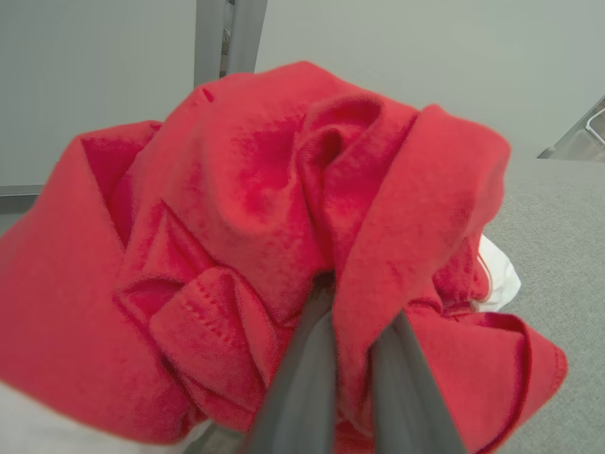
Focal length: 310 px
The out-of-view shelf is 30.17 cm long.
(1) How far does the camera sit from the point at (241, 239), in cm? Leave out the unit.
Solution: 7.7
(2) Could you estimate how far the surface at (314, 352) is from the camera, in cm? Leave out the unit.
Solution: 6.3
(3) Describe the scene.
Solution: A bunched-up piece of red fabric fills most of the view, with a gray gripper's fingers at it from below. Some white material shows beneath it, on or near a speckled gray surface. Pale panels stand in the background.
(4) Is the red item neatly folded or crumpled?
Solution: The red item is crumpled and bunched up.
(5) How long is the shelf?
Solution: 30.17 cm
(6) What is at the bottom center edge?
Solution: Gripper
